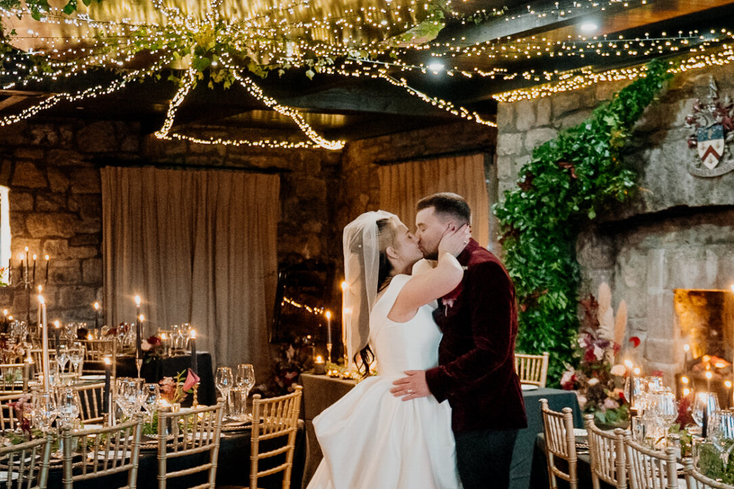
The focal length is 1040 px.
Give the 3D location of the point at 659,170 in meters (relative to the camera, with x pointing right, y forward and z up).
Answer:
(1.96, 7.06, 0.49)

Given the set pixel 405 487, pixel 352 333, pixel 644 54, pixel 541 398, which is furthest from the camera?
pixel 644 54

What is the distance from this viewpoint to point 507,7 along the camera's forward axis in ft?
21.7

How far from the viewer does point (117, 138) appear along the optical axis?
10917mm

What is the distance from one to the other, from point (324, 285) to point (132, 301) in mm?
2146

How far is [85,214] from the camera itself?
35.1 feet

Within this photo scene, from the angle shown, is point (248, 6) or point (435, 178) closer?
point (248, 6)

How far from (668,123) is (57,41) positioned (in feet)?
13.0

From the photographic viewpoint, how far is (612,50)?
709 cm

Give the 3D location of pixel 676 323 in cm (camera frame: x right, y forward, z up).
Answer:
(215, 725, -55)

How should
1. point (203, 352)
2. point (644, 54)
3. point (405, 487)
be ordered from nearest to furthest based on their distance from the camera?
point (405, 487)
point (644, 54)
point (203, 352)

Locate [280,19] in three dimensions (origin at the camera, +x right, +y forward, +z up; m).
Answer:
(-0.46, 5.68, 1.21)

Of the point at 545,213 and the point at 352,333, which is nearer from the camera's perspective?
the point at 352,333

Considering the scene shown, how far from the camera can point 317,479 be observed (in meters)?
4.17

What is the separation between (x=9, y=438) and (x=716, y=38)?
4.60 metres

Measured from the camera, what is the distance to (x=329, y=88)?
855 cm

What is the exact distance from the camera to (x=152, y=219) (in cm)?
1106

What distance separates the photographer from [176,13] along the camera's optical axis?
5461 millimetres

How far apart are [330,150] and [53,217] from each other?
135 inches

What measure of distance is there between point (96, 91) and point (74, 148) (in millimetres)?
2856

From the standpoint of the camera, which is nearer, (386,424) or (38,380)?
(386,424)

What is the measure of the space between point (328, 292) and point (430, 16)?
20.9 feet

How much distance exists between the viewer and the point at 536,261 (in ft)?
25.6
